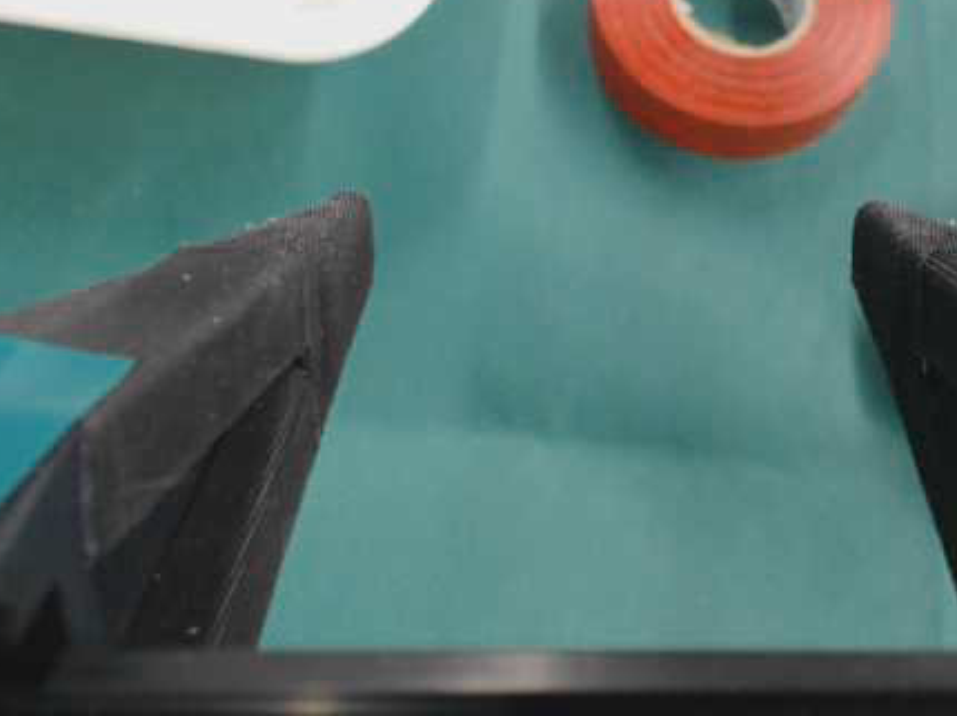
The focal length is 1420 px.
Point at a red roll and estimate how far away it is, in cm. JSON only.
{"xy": [717, 94], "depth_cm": 32.5}
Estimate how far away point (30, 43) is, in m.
0.329
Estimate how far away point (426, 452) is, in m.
0.298
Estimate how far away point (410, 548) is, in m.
0.289
